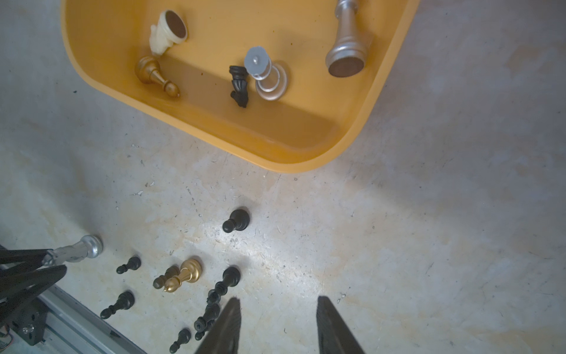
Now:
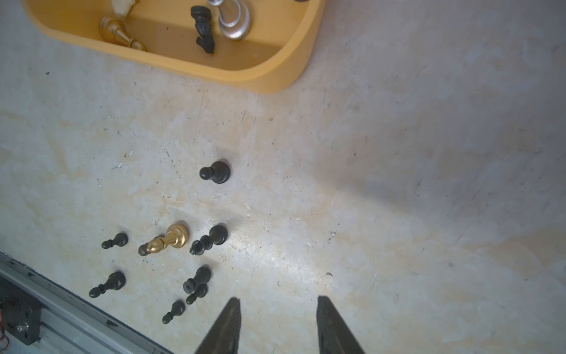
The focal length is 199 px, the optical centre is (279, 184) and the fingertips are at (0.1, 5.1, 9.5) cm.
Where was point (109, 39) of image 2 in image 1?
[144, 78]
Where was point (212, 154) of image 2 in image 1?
[233, 200]
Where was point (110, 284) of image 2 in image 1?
[120, 305]
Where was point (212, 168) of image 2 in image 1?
[234, 220]
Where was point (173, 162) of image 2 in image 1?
[194, 200]
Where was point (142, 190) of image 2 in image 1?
[160, 220]
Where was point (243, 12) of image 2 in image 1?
[281, 79]
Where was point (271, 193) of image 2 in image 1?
[287, 247]
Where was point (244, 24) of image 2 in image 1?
[281, 90]
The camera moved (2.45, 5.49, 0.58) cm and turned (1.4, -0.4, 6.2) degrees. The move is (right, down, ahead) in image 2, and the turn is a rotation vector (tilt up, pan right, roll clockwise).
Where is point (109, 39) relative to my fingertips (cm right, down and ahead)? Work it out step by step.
Same point in image 1: (144, 78)
Lens distortion: small
Without the rotation = (144, 78) rotated by (-1.4, 0.4, -6.2) degrees = (137, 99)
Parallax in y = 99 - 39 = 60 px
Pixels from centre = 99 - 184 = -85 px
Depth = (focal length * move down - pixels from centre * move ahead) / parallax = (199 * 5.49 - (-85) * 0.58) / 60 = (1092.51 - (-49.3)) / 60 = 1141.81 / 60 = 19.0 cm
Right of the camera ~ -16.3 cm
Down from the camera ~ -13.0 cm
Offset = (right, down, depth) - fingertips = (-16.3, -13.0, 19.0) - (0.1, 5.1, 9.5) = (-16.4, -18.1, 9.5) cm
Between the fingers? no
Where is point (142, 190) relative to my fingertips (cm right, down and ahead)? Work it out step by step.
Same point in image 1: (160, 220)
Lens distortion: small
Without the rotation = (160, 220) rotated by (-1.4, 0.4, -6.2) degrees = (166, 237)
Parallax in y = 237 - 190 = 47 px
Pixels from centre = 237 - 184 = 53 px
Depth = (focal length * move down - pixels from centre * move ahead) / parallax = (199 * 5.49 - 53 * 0.58) / 47 = (1092.51 - 30.74) / 47 = 1061.77 / 47 = 22.6 cm
Right of the camera = (x - centre x) * depth / focal length = (142 - 279) * 22.6 / 199 = -15.6 cm
Down from the camera = (y - centre y) * depth / focal length = (190 - 184) * 22.6 / 199 = 0.7 cm
Offset = (right, down, depth) - fingertips = (-15.6, 0.7, 22.6) - (0.1, 5.1, 9.5) = (-15.7, -4.4, 13.1) cm
Between the fingers? no
